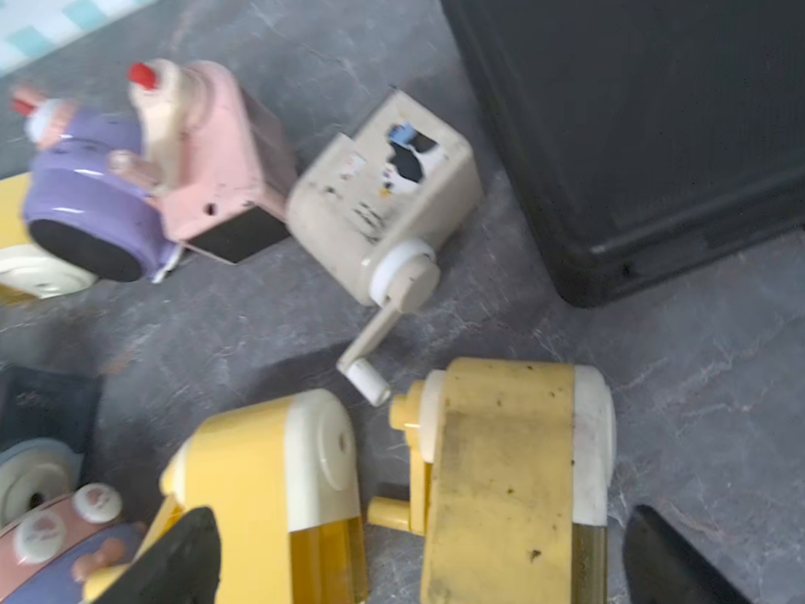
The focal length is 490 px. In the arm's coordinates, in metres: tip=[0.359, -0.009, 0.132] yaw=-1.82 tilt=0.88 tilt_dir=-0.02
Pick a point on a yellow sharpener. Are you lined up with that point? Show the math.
Yellow sharpener: pixel (516, 501)
Going straight down, the gripper lands at: (488, 526)
Gap right in the image: about 0.010 m
Gap up in the image: about 0.007 m
Image right, in the arm's axes = (cos(yaw), sin(yaw)) = (cos(-1.82), sin(-1.82)) = (-0.247, -0.969)
Image up, in the arm's axes = (-sin(yaw), cos(yaw)) = (0.969, -0.247)
Move = gap right * image right + gap up * image up = 0.010 * (-0.247, -0.969) + 0.007 * (0.969, -0.247) = (0.004, -0.011) m
Target = tip + move = (0.359, -0.009) + (0.004, -0.011) = (0.363, -0.020) m
Distance to move = sqrt(0.004^2 + (-0.011)^2) = 0.012 m
Lined up (within 0.02 m)? 0.012 < 0.02, so yes
